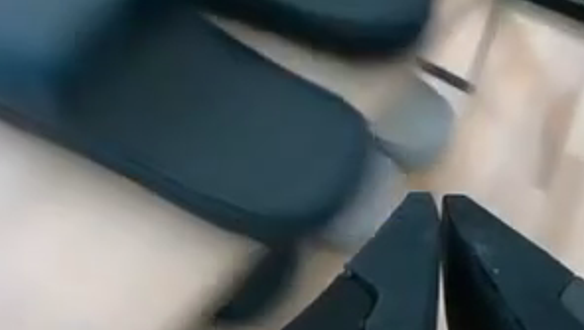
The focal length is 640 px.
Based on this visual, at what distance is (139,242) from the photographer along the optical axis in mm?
294

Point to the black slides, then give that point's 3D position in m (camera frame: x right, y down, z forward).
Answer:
(141, 83), at (-0.070, -0.039, 0.312)

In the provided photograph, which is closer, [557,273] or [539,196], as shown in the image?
[557,273]

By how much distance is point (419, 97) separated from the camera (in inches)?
19.45

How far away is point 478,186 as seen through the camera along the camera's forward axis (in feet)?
1.58

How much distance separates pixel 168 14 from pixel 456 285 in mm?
266

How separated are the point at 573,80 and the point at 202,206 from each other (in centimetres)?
40.3

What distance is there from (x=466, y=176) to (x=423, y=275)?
0.43 m

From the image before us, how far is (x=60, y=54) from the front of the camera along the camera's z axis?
0.29 metres

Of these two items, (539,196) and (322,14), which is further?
(539,196)

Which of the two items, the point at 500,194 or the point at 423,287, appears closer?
the point at 423,287

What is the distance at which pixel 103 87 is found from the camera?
303 millimetres

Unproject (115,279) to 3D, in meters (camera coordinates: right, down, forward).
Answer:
(-0.073, 0.047, 0.285)

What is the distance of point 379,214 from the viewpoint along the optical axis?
0.45 meters

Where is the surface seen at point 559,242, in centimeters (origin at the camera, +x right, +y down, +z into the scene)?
(19.7, 5.7, 45.4)

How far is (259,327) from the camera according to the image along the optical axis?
0.42 m

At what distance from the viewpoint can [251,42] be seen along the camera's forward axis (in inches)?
13.14

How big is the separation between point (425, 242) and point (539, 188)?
434 millimetres
